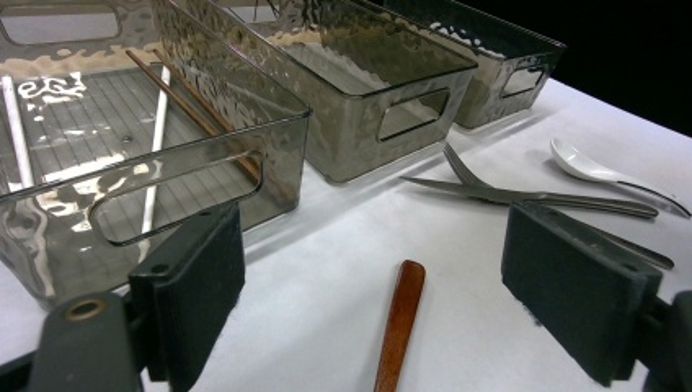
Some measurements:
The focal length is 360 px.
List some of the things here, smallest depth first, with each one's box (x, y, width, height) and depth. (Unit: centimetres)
transparent gray plastic bin: [0, 0, 310, 309]; 14.1 cm
white chopstick: [140, 67, 31, 194]; 23.0 cm
transparent gray plastic bin: [184, 0, 293, 183]; 23.5 cm
brown wooden chopstick: [126, 51, 134, 130]; 26.2 cm
metal knife: [401, 176, 257, 43]; 28.2 cm
metal fork: [444, 142, 230, 128]; 29.5 cm
transparent gray plastic bin: [384, 0, 182, 129]; 33.3 cm
metal spoon: [550, 139, 142, 78]; 33.3 cm

